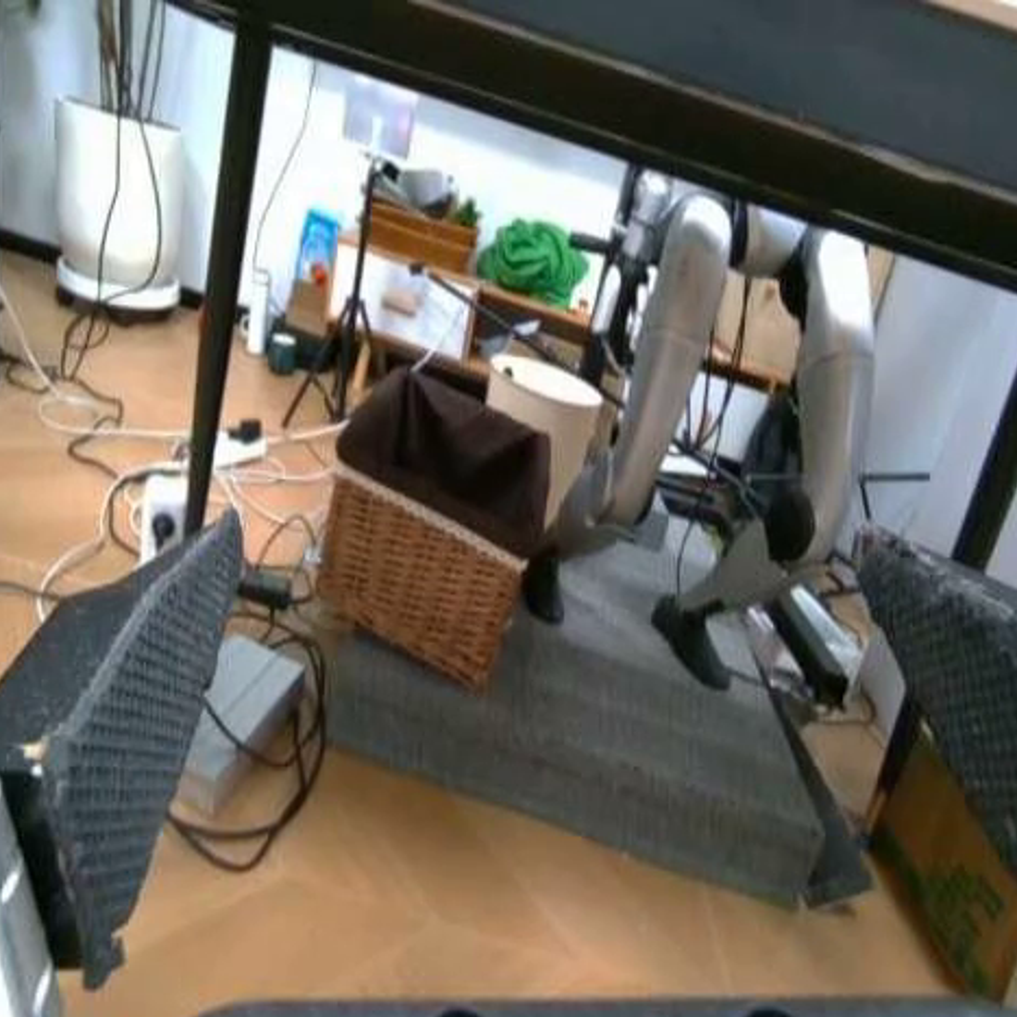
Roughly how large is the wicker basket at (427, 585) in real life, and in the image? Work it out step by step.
Real span ≈ 28.9 cm
Endpoints: (328, 531), (504, 627)
Span in pixels = sqrt((504 - 328)^2 + (627 - 531)^2) = 200 px
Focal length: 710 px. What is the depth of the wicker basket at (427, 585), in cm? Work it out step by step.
Depth = focal length * real span / span in pixels = 710 * 28.9 / 200 = 102.6 cm
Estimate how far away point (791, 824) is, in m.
1.056
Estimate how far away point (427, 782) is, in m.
1.095
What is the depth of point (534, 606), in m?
1.349
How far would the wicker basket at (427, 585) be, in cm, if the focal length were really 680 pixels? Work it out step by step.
Depth = focal length * real span / span in pixels = 680 * 28.9 / 200 = 98.3 cm
